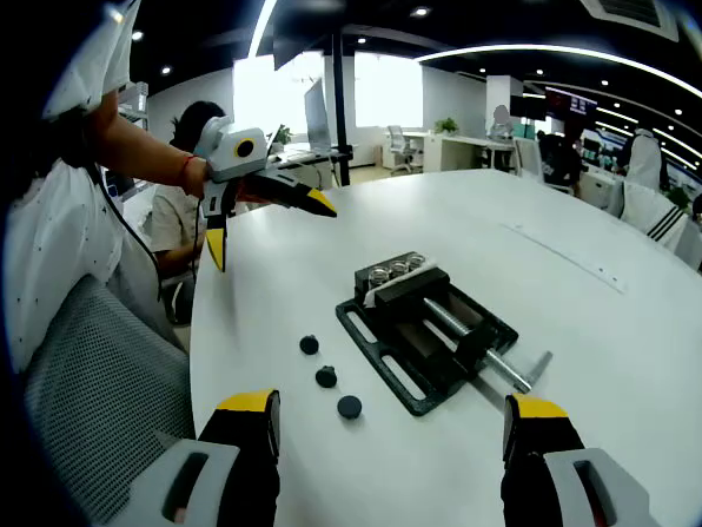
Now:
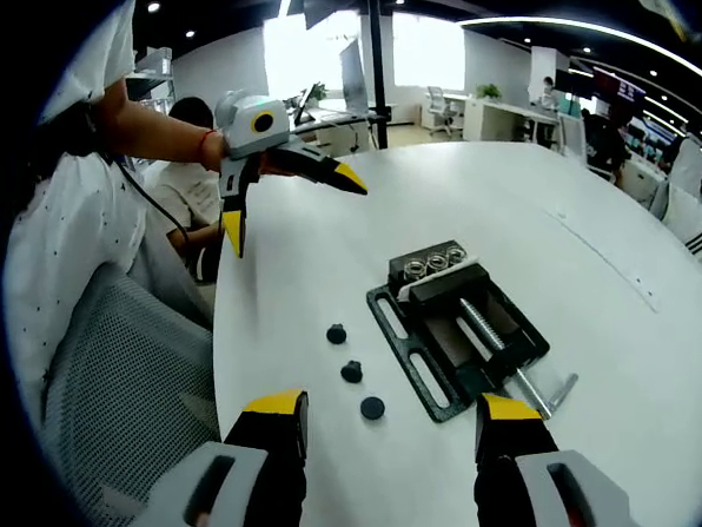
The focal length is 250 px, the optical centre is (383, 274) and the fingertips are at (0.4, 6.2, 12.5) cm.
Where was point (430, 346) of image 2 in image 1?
[401, 347]
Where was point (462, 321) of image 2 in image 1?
[428, 322]
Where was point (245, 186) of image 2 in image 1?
[226, 210]
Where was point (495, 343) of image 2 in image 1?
[461, 331]
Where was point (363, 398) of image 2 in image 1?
[339, 398]
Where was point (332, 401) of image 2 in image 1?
[307, 405]
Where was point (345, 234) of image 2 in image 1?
[314, 257]
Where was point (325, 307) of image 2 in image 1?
[297, 320]
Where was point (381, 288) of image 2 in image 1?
[349, 301]
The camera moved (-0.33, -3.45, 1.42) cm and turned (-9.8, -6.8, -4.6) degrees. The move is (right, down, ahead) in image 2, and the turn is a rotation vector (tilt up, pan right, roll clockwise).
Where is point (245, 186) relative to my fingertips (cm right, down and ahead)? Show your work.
In image 1: (226, 210)
Lens distortion: large, but it has little effect on this depth
With the camera's turn undone = (226, 210) rotated by (9.8, 6.8, 4.6) degrees = (264, 156)
Shift in y = 156 - 186 = -30 px
Pixels from centre = 156 - 274 = -118 px
Depth = (focal length * move down - pixels from centre * move ahead) / shift = (250 * (-3.45) - (-118) * 1.42) / (-30) = (-862.5 - (-167.56)) / (-30) = -694.94 / (-30) = 23.2 cm
Right of the camera: about -15.2 cm
Down from the camera: about -9.6 cm
From the fingertips = (right, down, depth) - fingertips = (-15.2, -9.6, 23.2) - (0.4, 6.2, 12.5) = (-15.6, -15.8, 10.7) cm
If I closed now, would that point be between the fingertips? no
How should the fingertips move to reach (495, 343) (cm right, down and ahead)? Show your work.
In image 1: (461, 331)
Lens distortion: small
With the camera's turn undone = (461, 331) rotated by (9.8, 6.8, 4.6) degrees = (489, 296)
Shift in y = 296 - 343 = -47 px
Pixels from centre = 296 - 274 = 22 px
Depth = (focal length * move down - pixels from centre * move ahead) / shift = (250 * (-3.45) - 22 * 1.42) / (-47) = (-862.5 - 31.24) / (-47) = -893.74 / (-47) = 19.0 cm
Right of the camera: about 9.4 cm
Down from the camera: about 5.8 cm
From the fingertips = (right, down, depth) - fingertips = (9.4, 5.8, 19.0) - (0.4, 6.2, 12.5) = (9.0, -0.4, 6.5) cm
If I closed now, would that point be between the fingertips? no
